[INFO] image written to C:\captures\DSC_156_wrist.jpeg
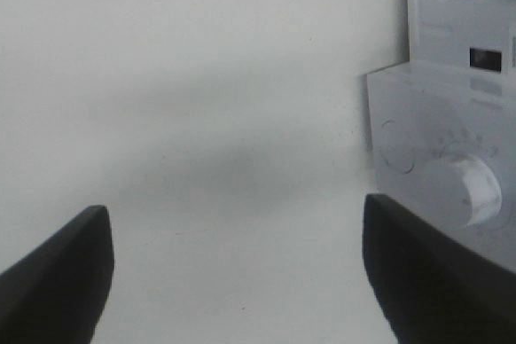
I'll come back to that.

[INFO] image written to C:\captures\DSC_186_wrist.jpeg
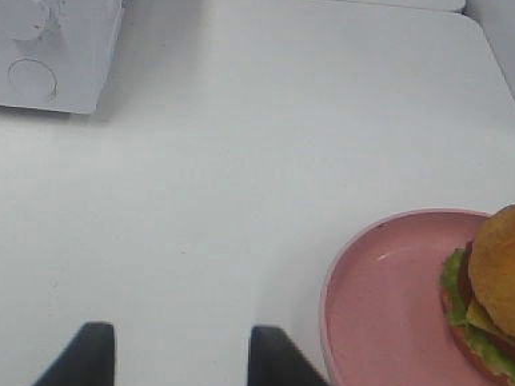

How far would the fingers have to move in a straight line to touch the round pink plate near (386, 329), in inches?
roughly 11.2 inches
